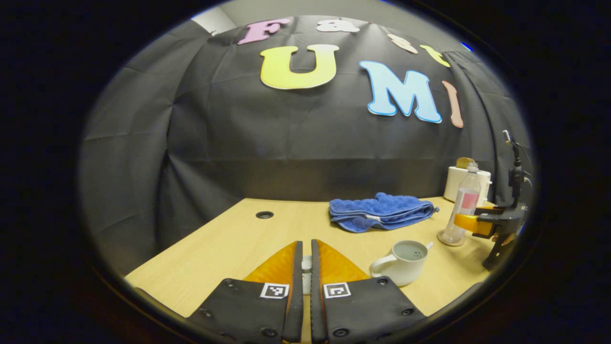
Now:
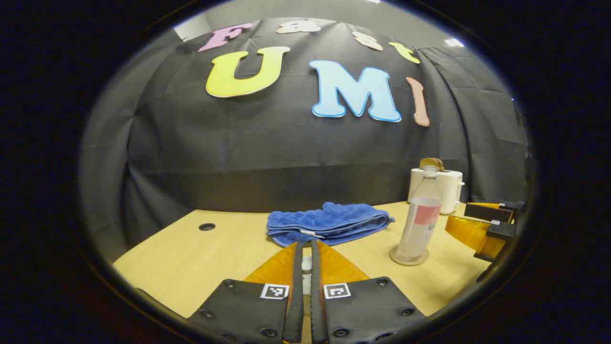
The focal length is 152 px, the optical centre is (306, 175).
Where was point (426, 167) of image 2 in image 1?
[470, 163]
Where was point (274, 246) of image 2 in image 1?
[341, 232]
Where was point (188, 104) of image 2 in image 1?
[242, 93]
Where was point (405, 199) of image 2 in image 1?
[442, 195]
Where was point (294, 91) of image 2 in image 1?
[349, 88]
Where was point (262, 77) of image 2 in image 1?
[319, 72]
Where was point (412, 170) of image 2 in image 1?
[450, 167]
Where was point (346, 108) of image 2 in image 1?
[397, 107]
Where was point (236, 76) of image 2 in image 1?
[292, 70]
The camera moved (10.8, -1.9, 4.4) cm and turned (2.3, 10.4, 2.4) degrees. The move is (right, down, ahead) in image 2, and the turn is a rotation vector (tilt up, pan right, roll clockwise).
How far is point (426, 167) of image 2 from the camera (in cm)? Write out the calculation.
Same point in image 1: (470, 163)
Lens distortion: too large to triangulate
Estimated depth ≈ 19.5 cm
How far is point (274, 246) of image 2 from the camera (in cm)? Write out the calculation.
Same point in image 1: (341, 232)
Lens distortion: too large to triangulate
Estimated depth ≈ 33.5 cm
